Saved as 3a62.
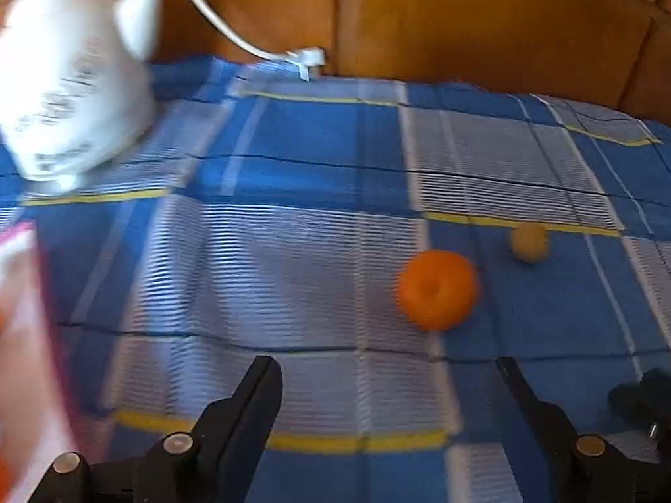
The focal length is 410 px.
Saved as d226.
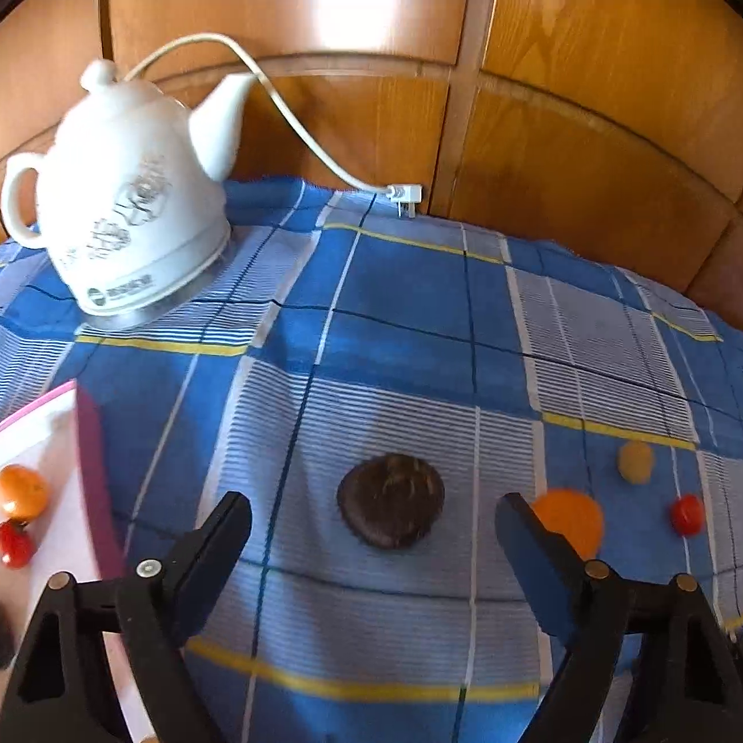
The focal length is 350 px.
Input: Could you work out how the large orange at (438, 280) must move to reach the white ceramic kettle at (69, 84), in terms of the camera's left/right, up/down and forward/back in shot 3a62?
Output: left 25.7 centimeters, up 13.8 centimeters, forward 1.1 centimeters
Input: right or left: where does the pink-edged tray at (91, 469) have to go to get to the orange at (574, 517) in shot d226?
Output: right
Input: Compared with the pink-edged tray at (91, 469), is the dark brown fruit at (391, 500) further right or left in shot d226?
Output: right
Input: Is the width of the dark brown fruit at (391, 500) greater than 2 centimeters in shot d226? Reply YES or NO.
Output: YES
